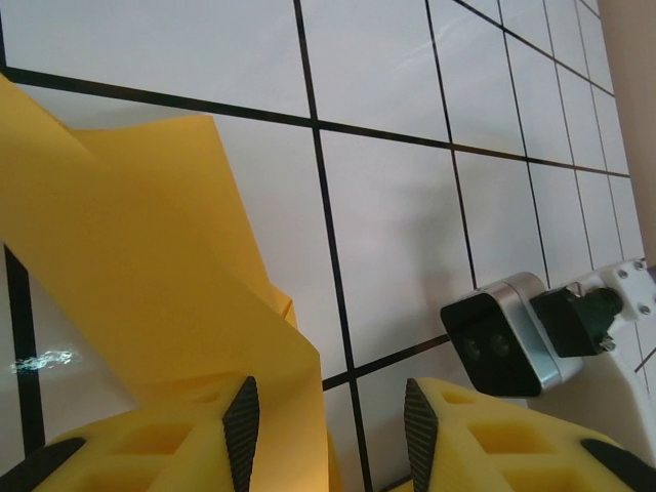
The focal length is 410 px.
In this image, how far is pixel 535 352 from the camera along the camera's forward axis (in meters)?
0.141

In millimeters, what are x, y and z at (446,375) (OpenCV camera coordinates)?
(58, 62, 196)

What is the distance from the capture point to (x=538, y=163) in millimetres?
308

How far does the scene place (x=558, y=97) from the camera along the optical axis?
35.8 centimetres

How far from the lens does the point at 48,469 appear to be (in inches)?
2.25

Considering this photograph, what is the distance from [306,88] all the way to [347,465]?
0.480 feet

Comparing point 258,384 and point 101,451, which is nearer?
point 101,451

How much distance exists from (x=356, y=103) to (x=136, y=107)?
9.6 centimetres

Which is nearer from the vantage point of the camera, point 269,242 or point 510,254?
point 269,242

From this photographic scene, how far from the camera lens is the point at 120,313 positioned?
0.341 feet

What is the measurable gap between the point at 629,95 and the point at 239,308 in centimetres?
59.5

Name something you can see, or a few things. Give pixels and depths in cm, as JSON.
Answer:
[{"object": "paper", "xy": [133, 256], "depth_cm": 10.6}]

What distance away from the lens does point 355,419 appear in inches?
6.11

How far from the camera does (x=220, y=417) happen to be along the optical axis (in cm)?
7.1

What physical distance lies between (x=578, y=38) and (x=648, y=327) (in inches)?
12.76

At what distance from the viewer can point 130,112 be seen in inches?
4.58

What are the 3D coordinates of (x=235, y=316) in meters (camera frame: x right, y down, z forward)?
(-0.027, 0.020, 0.118)

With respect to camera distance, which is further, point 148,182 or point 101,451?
point 148,182
